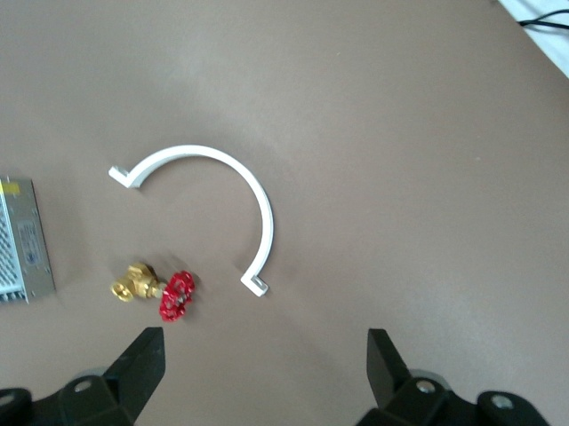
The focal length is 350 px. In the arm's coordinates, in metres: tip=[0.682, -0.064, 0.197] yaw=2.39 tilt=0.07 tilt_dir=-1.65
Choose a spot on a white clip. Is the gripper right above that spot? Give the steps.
White clip: pixel (243, 172)
Spot straight below the gripper: (286, 269)
Error right in the image ~ -0.041 m
Error up in the image ~ 0.101 m
Image right, in the arm's axes = (cos(yaw), sin(yaw)) = (cos(2.39), sin(2.39)) = (-0.731, 0.683)
Image up, in the arm's axes = (-sin(yaw), cos(yaw)) = (-0.683, -0.731)
Move = error right * image right + error up * image up = -0.041 * (-0.731, 0.683) + 0.101 * (-0.683, -0.731) = (-0.039, -0.102) m
Goal = tip + move = (0.682, -0.064) + (-0.039, -0.102) = (0.643, -0.166) m
Length of the move = sqrt((-0.039)**2 + (-0.102)**2) = 0.109 m
Lined up (within 0.02 m)? 0.109 >= 0.02, so no
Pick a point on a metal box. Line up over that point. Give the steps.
Metal box: pixel (22, 240)
Spot straight below the gripper: (286, 269)
Error right in the image ~ -0.271 m
Error up in the image ~ 0.037 m
Image right, in the arm's axes = (cos(yaw), sin(yaw)) = (cos(2.39), sin(2.39)) = (-0.731, 0.683)
Image up, in the arm's axes = (-sin(yaw), cos(yaw)) = (-0.683, -0.731)
Move = error right * image right + error up * image up = -0.271 * (-0.731, 0.683) + 0.037 * (-0.683, -0.731) = (0.173, -0.212) m
Goal = tip + move = (0.682, -0.064) + (0.173, -0.212) = (0.855, -0.276) m
Length of the move = sqrt(0.173**2 + (-0.212)**2) = 0.274 m
Lined up before moving (within 0.02 m)? 0.274 >= 0.02, so no
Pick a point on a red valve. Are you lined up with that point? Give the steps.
Red valve: pixel (160, 289)
Spot straight below the gripper: (286, 269)
Error right in the image ~ -0.126 m
Error up in the image ~ -0.016 m
Image right, in the arm's axes = (cos(yaw), sin(yaw)) = (cos(2.39), sin(2.39)) = (-0.731, 0.683)
Image up, in the arm's axes = (-sin(yaw), cos(yaw)) = (-0.683, -0.731)
Move = error right * image right + error up * image up = -0.126 * (-0.731, 0.683) + (-0.016) * (-0.683, -0.731) = (0.103, -0.074) m
Goal = tip + move = (0.682, -0.064) + (0.103, -0.074) = (0.785, -0.138) m
Length of the move = sqrt(0.103**2 + (-0.074)**2) = 0.127 m
Lined up (within 0.02 m)? 0.127 >= 0.02, so no
